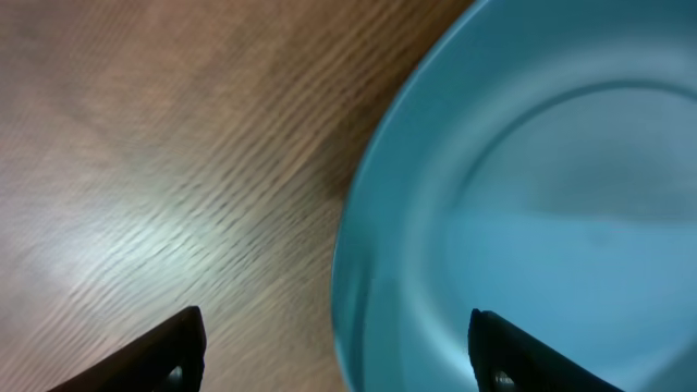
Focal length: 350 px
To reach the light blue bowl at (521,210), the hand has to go right.
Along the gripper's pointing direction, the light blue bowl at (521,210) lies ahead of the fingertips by 5.1 cm.
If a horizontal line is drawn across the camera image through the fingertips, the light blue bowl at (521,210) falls above it.
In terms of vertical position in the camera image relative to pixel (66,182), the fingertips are further down.
